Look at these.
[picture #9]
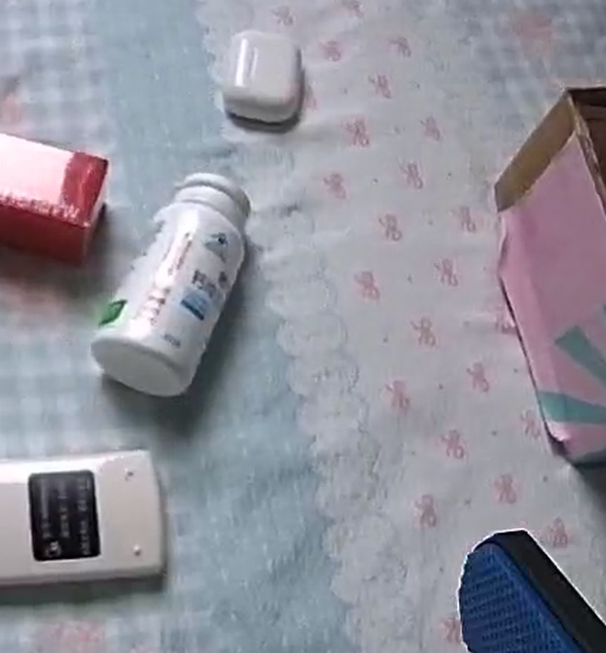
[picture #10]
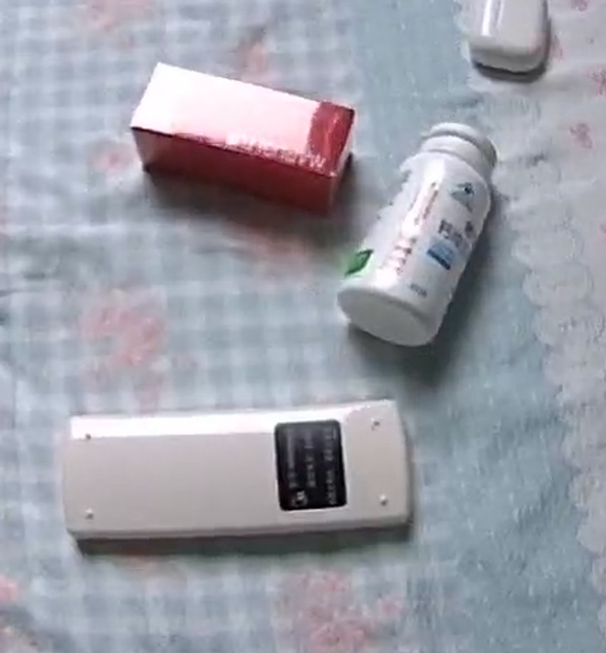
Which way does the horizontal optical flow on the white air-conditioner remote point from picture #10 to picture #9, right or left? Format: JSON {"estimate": "left"}
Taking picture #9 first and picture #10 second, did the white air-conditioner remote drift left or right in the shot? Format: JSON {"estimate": "right"}
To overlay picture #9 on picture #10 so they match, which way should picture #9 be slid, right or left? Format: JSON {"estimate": "right"}
